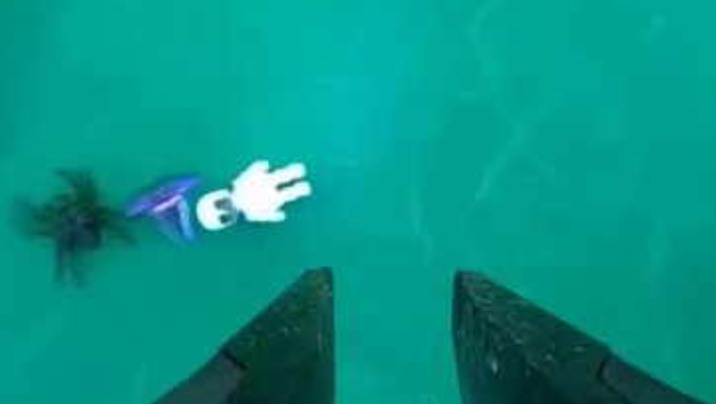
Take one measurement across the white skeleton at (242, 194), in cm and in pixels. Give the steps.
True size ≈ 3.5 cm
Edge pixels: (198, 201), (309, 186)
Size in the image = √((309 - 198)² + (201 - 186)²) = 112 px
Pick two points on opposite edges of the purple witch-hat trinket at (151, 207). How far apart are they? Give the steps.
True size ≈ 1.9 cm
Edge pixels: (126, 205), (189, 210)
Size in the image = √((189 - 126)² + (210 - 205)²) = 63 px
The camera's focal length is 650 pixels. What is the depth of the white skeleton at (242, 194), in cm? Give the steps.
Depth = focal length × true size / size in the image = 650 × 3.5 / 112 = 20.3 cm
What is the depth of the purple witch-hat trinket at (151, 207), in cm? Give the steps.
Depth = focal length × true size / size in the image = 650 × 1.9 / 63 = 19.6 cm
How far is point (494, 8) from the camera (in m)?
0.229
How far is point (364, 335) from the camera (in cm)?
22.3
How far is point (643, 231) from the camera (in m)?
0.254
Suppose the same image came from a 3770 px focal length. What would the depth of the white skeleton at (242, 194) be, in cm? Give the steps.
Depth = focal length × true size / size in the image = 3770 × 3.5 / 112 = 117.8 cm
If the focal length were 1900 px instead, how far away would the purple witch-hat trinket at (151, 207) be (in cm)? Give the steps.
Depth = focal length × true size / size in the image = 1900 × 1.9 / 63 = 57.3 cm
